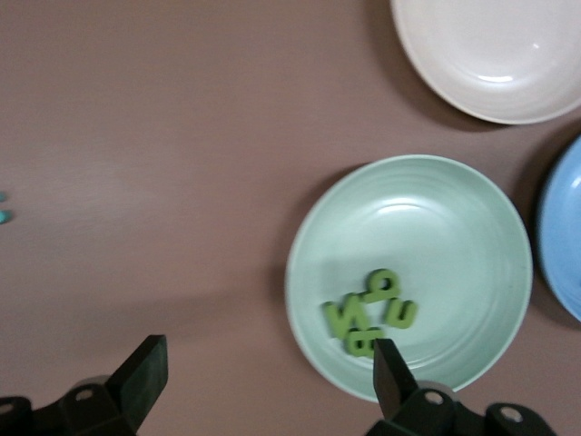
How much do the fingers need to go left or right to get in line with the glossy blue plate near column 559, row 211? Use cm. right: 23.3 centimeters
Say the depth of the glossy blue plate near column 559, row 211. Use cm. ~29.2 centimeters
